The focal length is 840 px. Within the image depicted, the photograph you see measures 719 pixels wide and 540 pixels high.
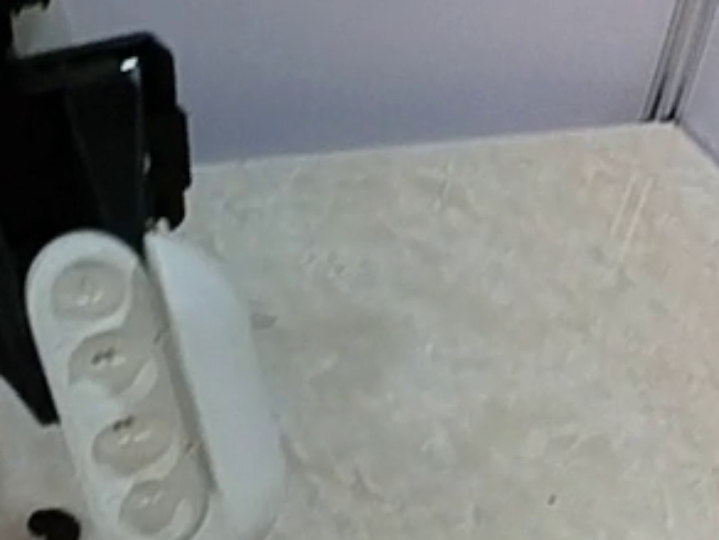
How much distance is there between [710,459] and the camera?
0.489 m

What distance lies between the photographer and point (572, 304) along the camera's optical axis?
58.3 cm

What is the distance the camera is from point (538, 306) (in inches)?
22.74

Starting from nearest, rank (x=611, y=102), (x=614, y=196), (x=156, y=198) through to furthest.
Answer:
(x=156, y=198)
(x=614, y=196)
(x=611, y=102)

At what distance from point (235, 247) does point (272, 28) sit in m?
0.194

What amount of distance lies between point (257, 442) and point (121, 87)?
0.341 ft

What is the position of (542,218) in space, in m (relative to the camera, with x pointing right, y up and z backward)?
(0.146, 0.039, -0.657)

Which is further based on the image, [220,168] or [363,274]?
[220,168]

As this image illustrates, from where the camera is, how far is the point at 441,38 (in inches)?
28.32

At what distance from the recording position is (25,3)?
0.593 ft

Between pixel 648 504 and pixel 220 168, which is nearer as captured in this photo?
pixel 648 504

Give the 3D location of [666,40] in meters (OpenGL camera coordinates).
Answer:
(0.321, 0.228, -0.808)

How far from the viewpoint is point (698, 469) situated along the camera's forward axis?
48.2cm

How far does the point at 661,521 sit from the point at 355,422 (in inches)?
7.40

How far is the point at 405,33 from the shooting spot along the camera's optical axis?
2.308 feet

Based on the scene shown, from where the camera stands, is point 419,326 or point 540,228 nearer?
point 419,326

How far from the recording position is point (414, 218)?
636 millimetres

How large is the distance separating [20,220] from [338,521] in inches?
10.63

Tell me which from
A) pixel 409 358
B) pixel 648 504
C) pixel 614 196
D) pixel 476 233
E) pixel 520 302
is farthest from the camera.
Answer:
pixel 614 196

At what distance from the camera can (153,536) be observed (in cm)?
15.7

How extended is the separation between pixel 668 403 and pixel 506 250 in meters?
0.169

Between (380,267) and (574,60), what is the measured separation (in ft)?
1.128

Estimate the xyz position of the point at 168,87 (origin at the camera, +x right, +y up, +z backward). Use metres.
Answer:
(-0.055, 0.053, -0.235)
